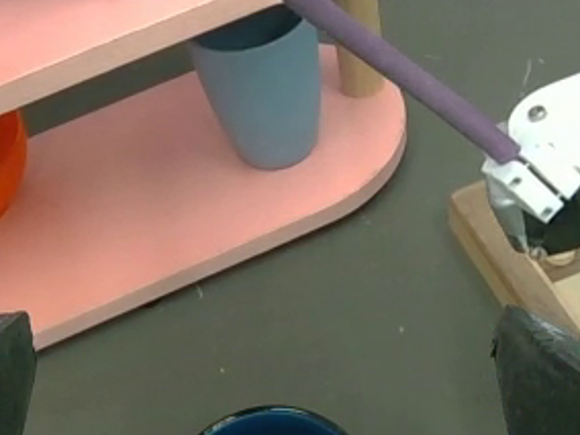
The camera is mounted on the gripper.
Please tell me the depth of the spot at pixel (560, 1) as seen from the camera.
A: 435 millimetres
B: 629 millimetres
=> B
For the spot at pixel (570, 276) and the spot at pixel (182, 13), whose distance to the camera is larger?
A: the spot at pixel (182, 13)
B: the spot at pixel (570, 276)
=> B
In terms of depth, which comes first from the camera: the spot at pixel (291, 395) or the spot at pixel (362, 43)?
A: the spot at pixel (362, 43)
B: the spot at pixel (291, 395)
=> A
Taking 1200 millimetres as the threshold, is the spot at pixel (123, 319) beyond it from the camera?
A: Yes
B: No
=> B
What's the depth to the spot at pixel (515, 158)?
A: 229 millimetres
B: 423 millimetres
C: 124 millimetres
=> A
